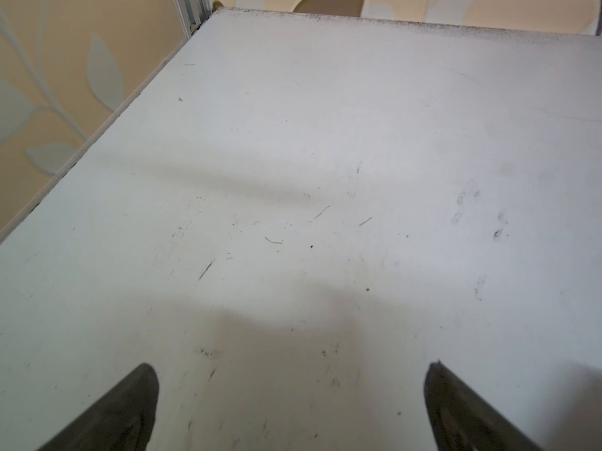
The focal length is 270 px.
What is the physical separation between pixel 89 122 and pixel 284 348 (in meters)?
0.323

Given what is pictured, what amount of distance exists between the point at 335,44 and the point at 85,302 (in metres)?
0.325

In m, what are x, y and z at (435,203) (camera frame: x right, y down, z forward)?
(0.092, -0.014, 0.185)

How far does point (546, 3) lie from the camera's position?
31.4cm

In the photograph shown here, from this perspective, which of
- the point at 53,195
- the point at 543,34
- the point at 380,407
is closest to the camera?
the point at 380,407

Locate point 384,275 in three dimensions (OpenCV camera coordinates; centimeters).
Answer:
(4.9, 2.7, 15.8)

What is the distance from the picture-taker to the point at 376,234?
0.566ft

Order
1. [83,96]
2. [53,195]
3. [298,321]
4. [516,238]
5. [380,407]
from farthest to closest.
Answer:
[83,96] > [53,195] > [516,238] > [298,321] > [380,407]

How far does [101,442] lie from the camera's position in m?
0.066

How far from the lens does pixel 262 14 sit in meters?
0.352

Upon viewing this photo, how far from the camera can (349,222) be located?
0.585 feet

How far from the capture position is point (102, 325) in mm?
145

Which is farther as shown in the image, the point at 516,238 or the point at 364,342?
the point at 516,238

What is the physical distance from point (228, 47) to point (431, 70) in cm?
22.2

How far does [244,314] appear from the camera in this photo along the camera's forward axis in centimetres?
14.7

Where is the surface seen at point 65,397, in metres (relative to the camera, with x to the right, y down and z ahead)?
(-0.116, 0.079, 0.127)

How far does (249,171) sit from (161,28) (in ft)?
1.012

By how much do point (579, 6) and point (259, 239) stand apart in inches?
17.09

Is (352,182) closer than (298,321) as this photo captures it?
No

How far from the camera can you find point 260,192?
0.193 m

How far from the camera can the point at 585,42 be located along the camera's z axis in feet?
0.958

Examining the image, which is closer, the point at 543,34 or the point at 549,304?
the point at 549,304

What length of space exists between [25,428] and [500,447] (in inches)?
7.47
